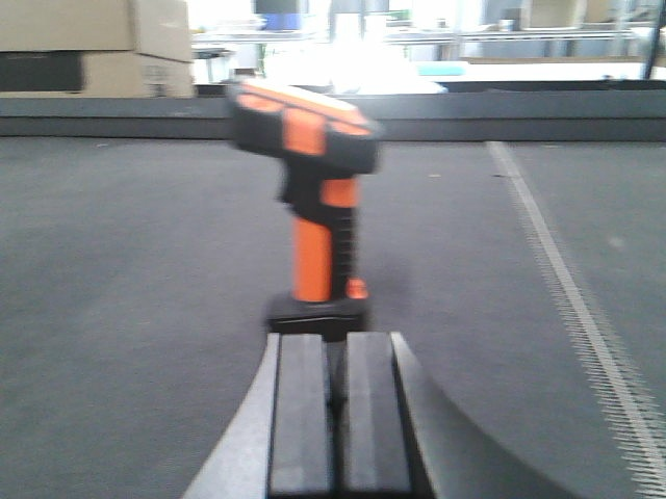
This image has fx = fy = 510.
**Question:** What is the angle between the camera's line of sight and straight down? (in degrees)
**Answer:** 65

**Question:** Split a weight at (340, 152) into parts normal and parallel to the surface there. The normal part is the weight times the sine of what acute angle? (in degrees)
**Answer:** 1

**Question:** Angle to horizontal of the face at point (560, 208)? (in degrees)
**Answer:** 0

